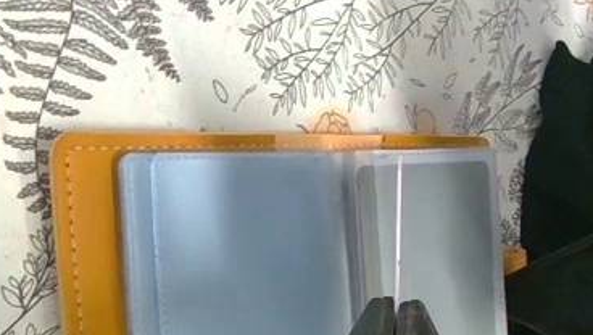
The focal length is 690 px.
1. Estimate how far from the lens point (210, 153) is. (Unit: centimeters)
Somewhere near 17.2cm.
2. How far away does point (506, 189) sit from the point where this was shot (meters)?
Somewhere near 0.265m.
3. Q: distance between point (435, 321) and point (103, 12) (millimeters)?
~128mm
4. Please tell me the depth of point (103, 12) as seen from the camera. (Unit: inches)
The camera is 6.6in from point (103, 12).
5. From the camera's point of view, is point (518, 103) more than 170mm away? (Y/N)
Y
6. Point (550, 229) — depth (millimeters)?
I'd say 268mm.
